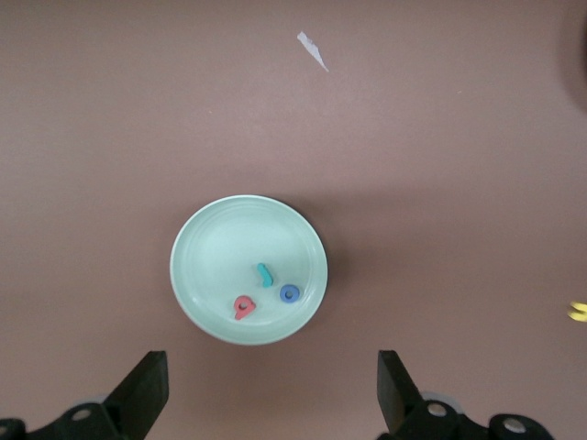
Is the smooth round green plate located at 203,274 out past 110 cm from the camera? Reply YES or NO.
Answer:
NO.
